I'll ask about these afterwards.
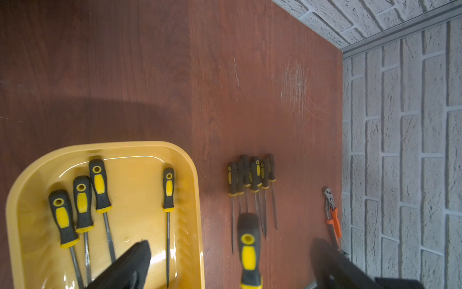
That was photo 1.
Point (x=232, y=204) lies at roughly 34 cm from the camera.
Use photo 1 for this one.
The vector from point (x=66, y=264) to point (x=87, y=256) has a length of 2 cm.
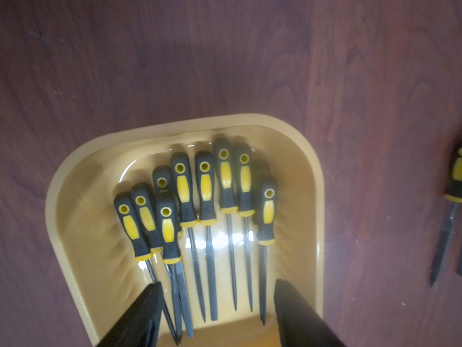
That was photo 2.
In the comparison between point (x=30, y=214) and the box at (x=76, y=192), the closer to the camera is the box at (x=76, y=192).
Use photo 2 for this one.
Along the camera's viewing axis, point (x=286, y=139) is 12 cm out.
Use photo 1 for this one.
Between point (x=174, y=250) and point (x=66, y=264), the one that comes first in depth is point (x=66, y=264).
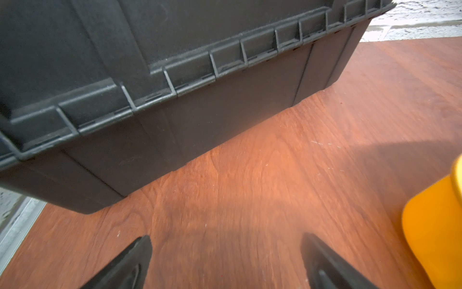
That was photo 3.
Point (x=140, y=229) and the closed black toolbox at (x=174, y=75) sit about 14 cm from each other.
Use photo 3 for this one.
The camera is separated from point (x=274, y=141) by 21 cm.
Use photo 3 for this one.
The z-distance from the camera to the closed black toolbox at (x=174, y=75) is 10 cm.
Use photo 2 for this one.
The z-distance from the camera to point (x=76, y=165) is 10 cm.
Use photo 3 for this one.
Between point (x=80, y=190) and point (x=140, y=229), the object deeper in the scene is point (x=140, y=229).
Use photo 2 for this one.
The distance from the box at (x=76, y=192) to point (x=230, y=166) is 11 cm.
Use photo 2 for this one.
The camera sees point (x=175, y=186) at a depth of 16 cm.
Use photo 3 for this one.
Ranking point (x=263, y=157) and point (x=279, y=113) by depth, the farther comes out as point (x=279, y=113).
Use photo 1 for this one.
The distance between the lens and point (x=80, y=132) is 21 cm.
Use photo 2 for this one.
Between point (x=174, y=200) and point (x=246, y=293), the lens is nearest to point (x=174, y=200).
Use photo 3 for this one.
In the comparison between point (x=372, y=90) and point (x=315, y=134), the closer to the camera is point (x=315, y=134).
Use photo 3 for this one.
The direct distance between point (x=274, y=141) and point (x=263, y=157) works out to 3 cm.
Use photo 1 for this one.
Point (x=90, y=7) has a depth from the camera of 22 cm.
